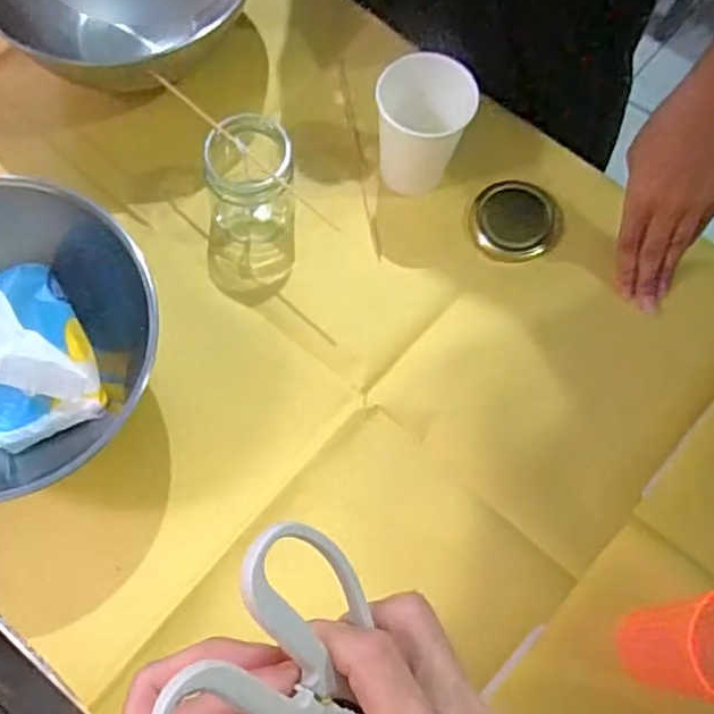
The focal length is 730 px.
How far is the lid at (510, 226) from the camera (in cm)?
60.4
